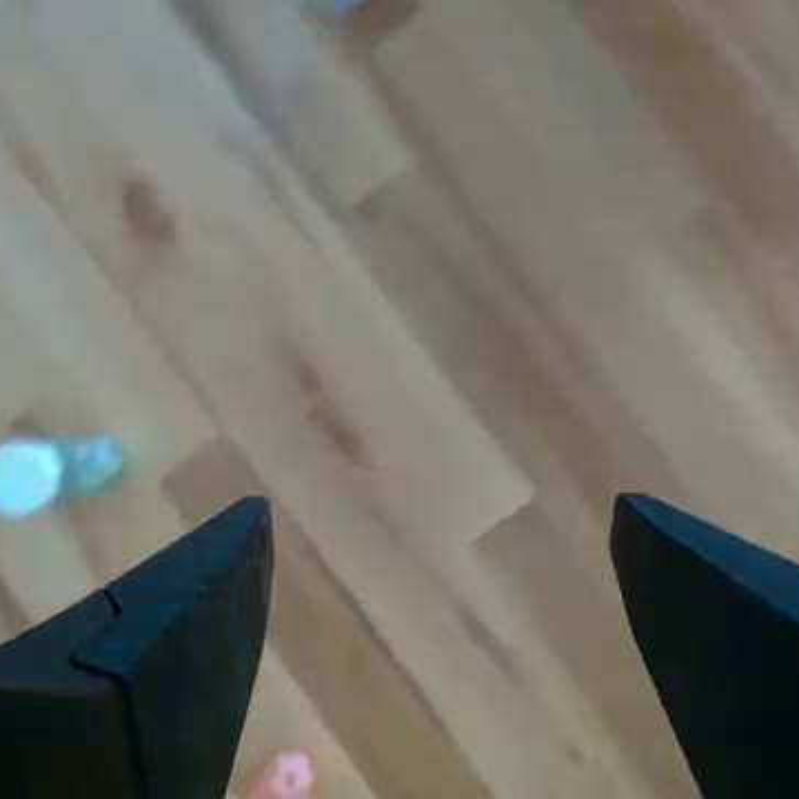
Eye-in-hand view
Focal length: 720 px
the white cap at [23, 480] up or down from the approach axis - Down
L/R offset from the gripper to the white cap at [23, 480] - Left: 0.146m
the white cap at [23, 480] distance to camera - 0.267m
